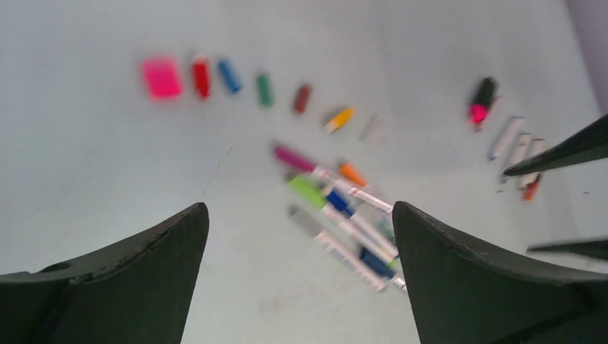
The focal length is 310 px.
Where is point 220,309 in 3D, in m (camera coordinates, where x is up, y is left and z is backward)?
(-0.111, 0.069, -0.248)

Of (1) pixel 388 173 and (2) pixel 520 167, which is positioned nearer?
(2) pixel 520 167

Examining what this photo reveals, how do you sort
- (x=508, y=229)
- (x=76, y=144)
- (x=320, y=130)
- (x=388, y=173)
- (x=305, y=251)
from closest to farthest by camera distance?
(x=76, y=144) → (x=305, y=251) → (x=320, y=130) → (x=388, y=173) → (x=508, y=229)

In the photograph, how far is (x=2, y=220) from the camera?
8.11 inches

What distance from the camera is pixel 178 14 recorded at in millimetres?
290

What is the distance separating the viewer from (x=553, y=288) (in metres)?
0.054

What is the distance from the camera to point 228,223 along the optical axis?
0.266 metres

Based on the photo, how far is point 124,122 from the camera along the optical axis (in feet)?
0.820

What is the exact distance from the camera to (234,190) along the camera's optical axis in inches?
10.83

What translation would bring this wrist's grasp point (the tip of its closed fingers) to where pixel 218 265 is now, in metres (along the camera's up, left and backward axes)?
(-0.059, 0.070, -0.106)

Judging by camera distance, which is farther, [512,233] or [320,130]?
[512,233]

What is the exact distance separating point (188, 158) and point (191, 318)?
0.425 feet

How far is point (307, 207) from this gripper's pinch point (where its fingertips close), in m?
0.151

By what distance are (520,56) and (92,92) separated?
2.066 feet

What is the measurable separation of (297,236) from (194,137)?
130 millimetres

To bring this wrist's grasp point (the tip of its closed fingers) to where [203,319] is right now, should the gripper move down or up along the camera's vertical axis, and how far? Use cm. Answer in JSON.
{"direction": "down", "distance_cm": 9.8}

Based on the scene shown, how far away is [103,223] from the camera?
0.229 metres

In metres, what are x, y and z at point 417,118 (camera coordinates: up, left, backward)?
(0.069, -0.142, -0.391)

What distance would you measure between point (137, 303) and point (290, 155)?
21.5 centimetres

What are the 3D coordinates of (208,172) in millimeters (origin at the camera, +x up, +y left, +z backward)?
(0, 85, -269)

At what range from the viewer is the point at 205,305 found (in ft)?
0.802

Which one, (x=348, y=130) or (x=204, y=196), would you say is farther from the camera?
(x=348, y=130)

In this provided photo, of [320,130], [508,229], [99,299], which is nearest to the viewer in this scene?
[99,299]

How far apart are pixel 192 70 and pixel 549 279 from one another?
294 mm

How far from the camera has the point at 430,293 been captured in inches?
4.18

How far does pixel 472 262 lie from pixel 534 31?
0.688 metres

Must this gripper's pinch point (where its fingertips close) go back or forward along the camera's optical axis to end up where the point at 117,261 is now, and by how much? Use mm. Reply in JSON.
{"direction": "back", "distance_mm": 69}
